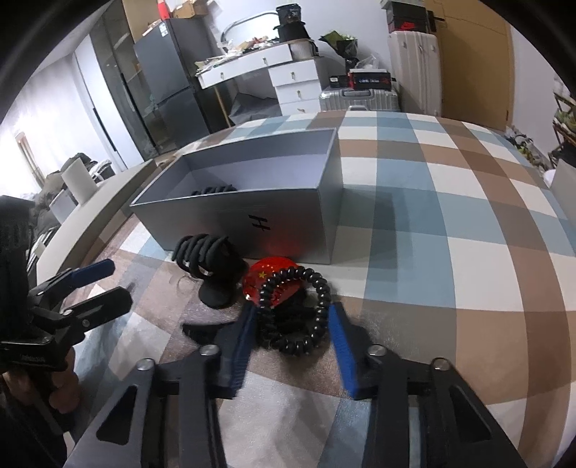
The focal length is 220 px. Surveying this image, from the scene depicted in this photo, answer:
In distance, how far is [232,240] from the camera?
0.16 metres

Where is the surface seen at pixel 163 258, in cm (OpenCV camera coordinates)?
(-13.9, 0.9, 20.5)

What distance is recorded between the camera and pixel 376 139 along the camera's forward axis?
28.2cm

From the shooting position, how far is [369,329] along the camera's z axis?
0.12m

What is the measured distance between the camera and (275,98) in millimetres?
1713

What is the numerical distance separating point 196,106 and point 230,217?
197.1 cm

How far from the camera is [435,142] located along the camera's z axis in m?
0.25

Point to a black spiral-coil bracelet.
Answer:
[299,313]

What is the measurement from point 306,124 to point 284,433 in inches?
17.74

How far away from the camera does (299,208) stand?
0.406 feet

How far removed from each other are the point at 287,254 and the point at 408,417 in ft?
0.42

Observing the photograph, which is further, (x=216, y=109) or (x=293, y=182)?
(x=216, y=109)

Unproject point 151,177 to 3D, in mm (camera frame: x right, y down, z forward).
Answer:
(-281, -143, 353)

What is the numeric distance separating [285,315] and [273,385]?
0.04 meters

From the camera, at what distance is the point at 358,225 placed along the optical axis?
0.18 meters

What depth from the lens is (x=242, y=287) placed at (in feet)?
0.52

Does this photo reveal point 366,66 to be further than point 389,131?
Yes
